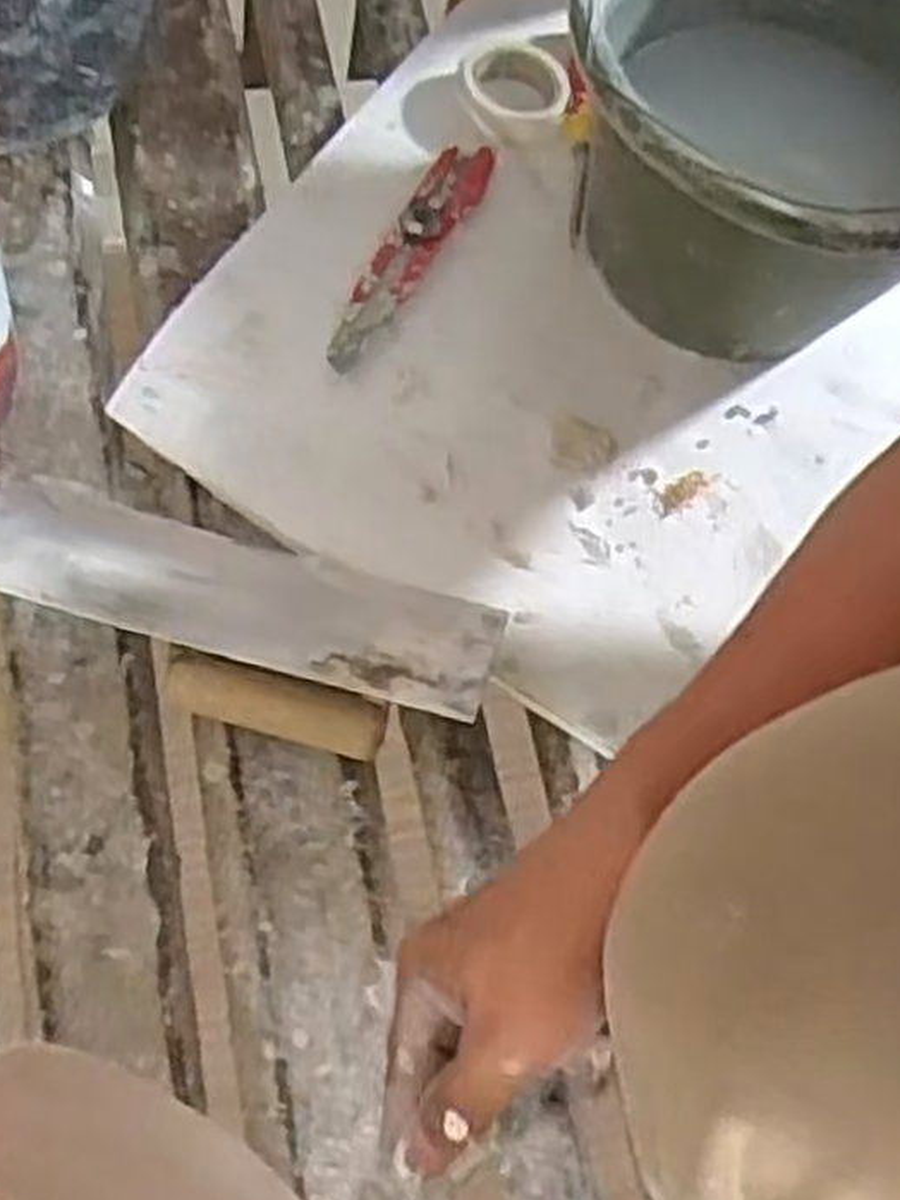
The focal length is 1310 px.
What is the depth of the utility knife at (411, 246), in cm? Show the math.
Edge pixels: (484, 144), (333, 371)
True size across the line of sight ≈ 15.1 cm
Size in pixels = √((484 − 333)² + (371 − 144)²) = 273 px
Distance from the camera = focal length × true size / size in pixels = 1310 × 15.1 / 273 = 72.5 cm
